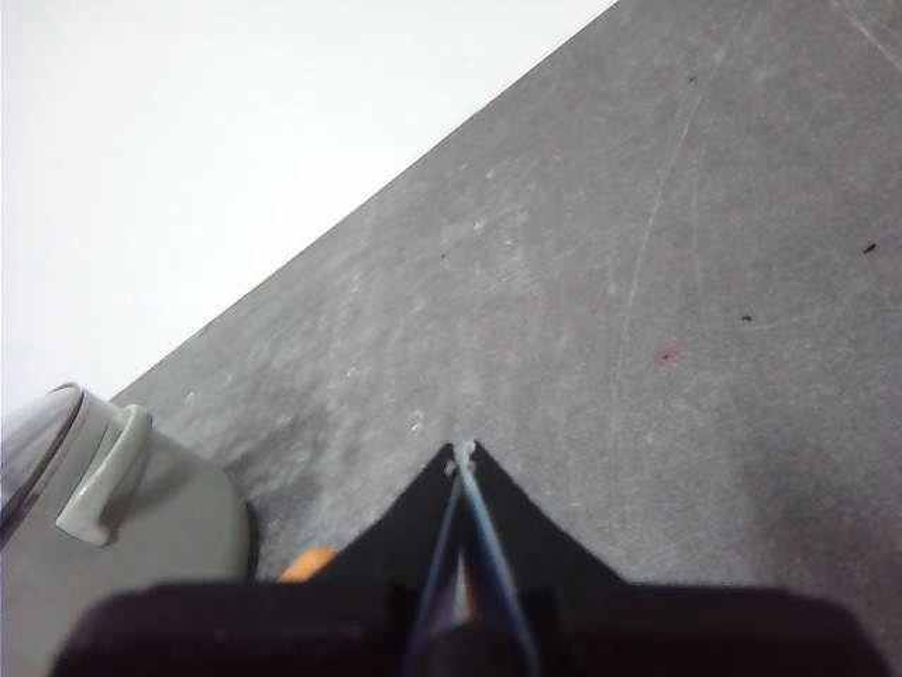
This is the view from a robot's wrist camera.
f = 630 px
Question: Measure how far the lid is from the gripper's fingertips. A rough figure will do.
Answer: 395 millimetres

